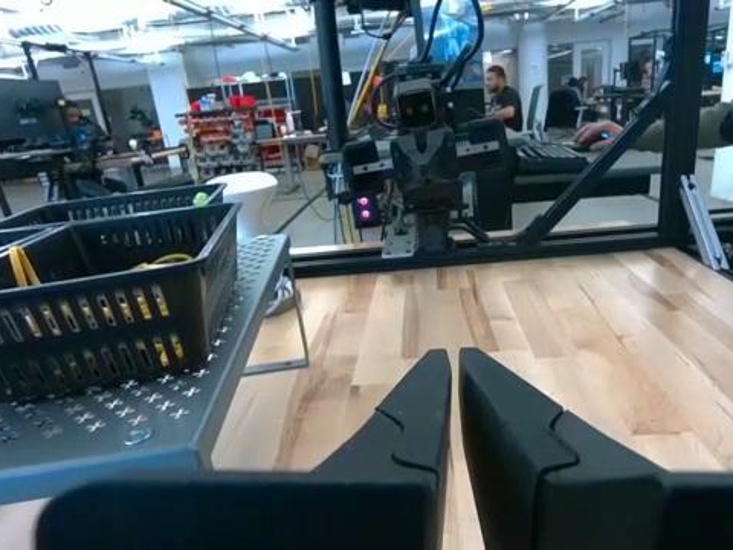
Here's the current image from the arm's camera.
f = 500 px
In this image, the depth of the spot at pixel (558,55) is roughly 335.0 centimetres.
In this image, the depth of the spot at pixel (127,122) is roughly 416.3 centimetres.
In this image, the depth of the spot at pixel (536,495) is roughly 6.0 centimetres.
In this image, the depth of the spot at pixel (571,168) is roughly 101.7 centimetres.
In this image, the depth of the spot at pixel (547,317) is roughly 54.0 centimetres.
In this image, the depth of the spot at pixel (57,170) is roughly 409.3 centimetres.
